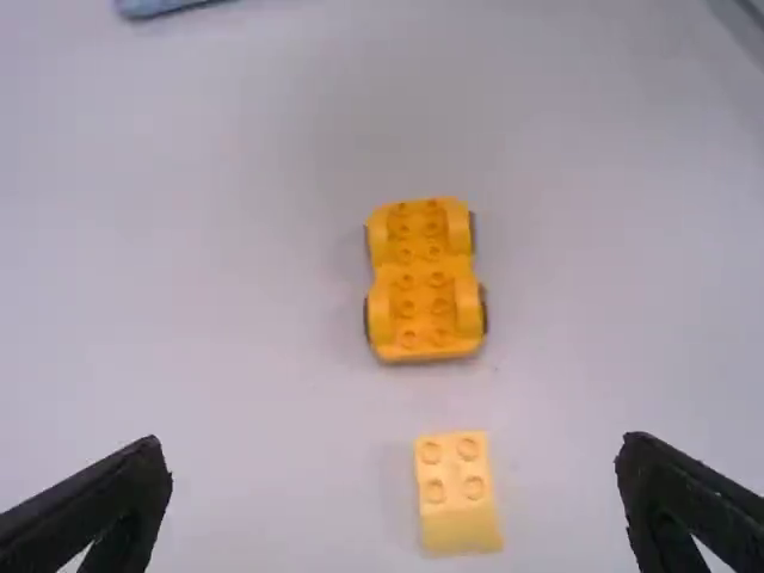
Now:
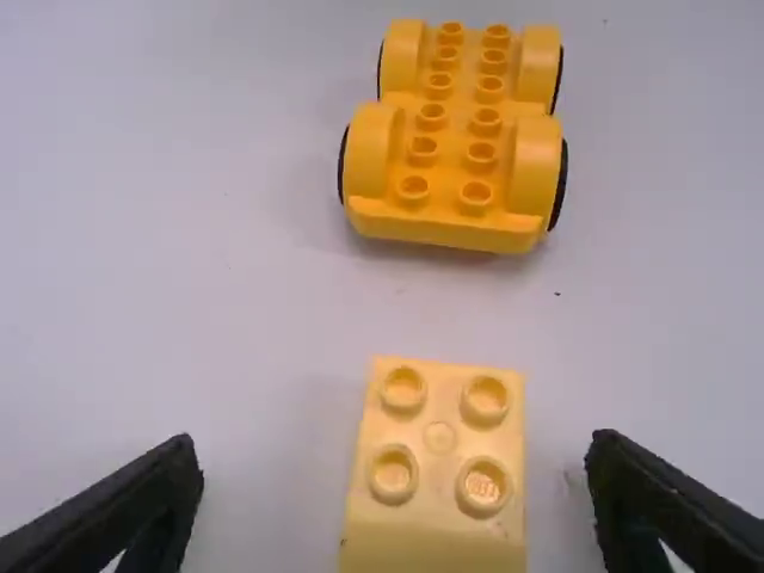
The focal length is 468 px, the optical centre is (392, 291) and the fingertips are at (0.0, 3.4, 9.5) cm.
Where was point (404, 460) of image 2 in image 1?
[438, 484]
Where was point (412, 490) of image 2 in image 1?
[445, 495]
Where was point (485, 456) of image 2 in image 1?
[472, 474]
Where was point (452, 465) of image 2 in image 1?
[459, 481]
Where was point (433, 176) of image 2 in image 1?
[416, 324]
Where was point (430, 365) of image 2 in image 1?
[439, 437]
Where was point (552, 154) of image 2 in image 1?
[474, 302]
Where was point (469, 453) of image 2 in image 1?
[465, 474]
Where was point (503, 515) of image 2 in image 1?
[484, 497]
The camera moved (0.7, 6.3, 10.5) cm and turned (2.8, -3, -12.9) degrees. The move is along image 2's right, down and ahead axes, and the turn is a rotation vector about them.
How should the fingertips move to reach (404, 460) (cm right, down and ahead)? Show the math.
In image 1: (438, 484)
Lens distortion: too large to triangulate
Estimated depth ≈ 8.4 cm
Right of the camera = (x - centre x) · depth / focal length = (404 - 392) · 8.4 / 468 = 0.2 cm
Down from the camera = (y - centre y) · depth / focal length = (460 - 291) · 8.4 / 468 = 3.0 cm
From the fingertips = (right, down, depth) - fingertips = (0.2, 3.0, 8.4) - (0.0, 3.4, 9.5) = (0.2, -0.4, -1.1) cm
Between the fingers? yes
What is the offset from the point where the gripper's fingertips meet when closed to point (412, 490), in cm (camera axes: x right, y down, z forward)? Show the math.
In image 1: (445, 495)
Lens distortion: too large to triangulate
Estimated depth ≈ 8.1 cm
Right of the camera = (x - centre x) · depth / focal length = (412 - 392) · 8.1 / 468 = 0.3 cm
Down from the camera = (y - centre y) · depth / focal length = (490 - 291) · 8.1 / 468 = 3.4 cm
From the fingertips = (right, down, depth) - fingertips = (0.3, 3.4, 8.1) - (0.0, 3.4, 9.5) = (0.3, 0.0, -1.4) cm
Between the fingers? yes
